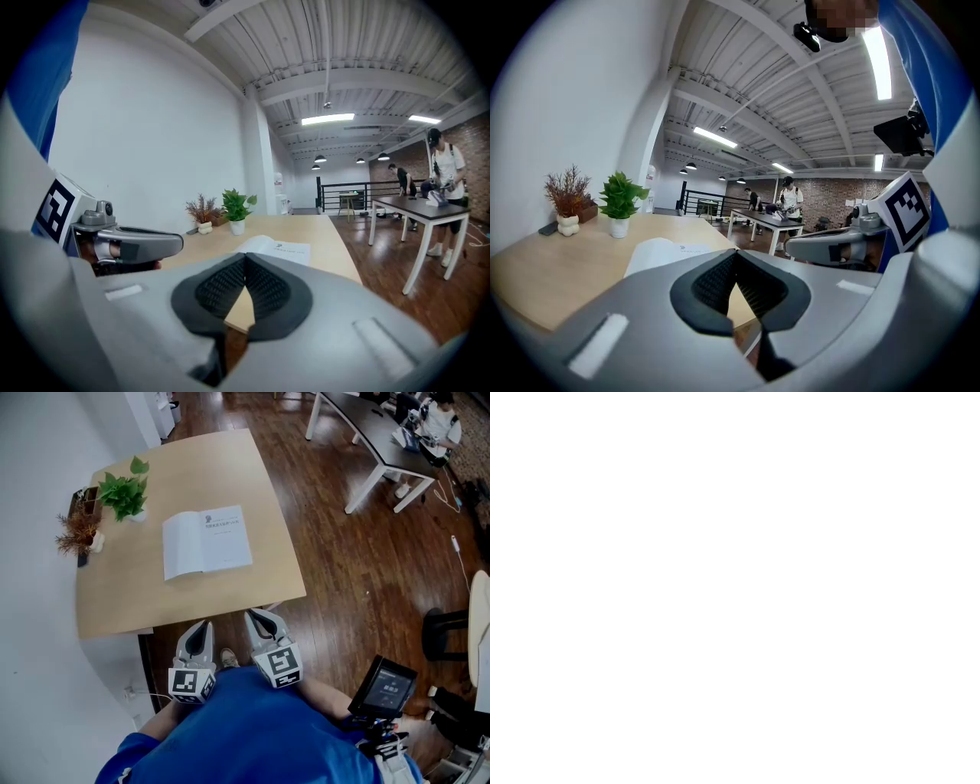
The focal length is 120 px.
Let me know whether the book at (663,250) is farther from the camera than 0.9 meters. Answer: No.
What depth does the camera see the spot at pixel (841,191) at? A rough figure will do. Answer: 3.4 meters.
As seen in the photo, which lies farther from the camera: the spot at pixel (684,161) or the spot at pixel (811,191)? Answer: The spot at pixel (684,161).
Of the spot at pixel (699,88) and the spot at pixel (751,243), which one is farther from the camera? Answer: The spot at pixel (751,243).
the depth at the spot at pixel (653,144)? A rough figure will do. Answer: 1.6 meters.
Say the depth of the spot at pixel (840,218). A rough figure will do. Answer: 3.2 meters.
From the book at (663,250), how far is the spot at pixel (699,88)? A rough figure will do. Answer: 2.5 meters.
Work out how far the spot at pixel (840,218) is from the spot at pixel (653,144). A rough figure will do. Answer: 5.7 meters.
